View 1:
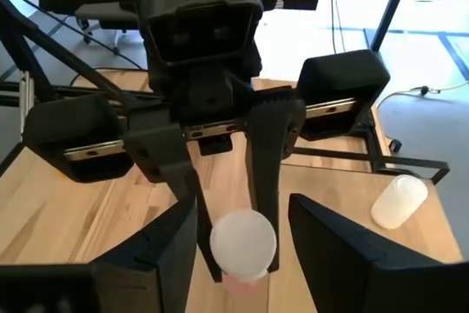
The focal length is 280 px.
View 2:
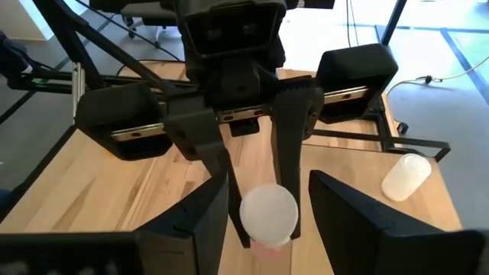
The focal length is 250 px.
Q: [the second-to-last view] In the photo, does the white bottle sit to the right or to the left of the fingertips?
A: Right.
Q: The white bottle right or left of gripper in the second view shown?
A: Right.
